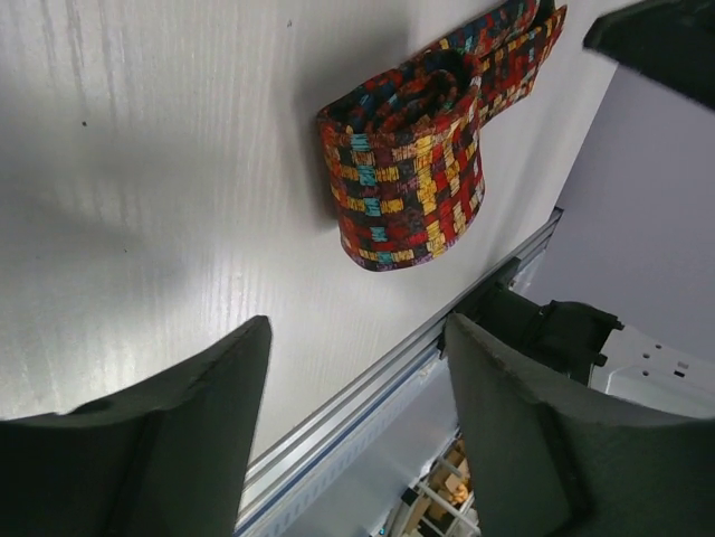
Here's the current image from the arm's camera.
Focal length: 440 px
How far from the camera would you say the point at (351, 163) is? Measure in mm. 163 millimeters
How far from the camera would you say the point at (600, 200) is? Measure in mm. 707 millimeters
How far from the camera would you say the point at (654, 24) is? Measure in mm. 171 millimeters
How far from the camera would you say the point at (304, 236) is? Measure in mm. 197 millimeters
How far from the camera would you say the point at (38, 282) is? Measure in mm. 114 millimeters
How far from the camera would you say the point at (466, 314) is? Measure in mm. 478 millimeters
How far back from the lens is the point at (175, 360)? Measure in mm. 167 millimeters
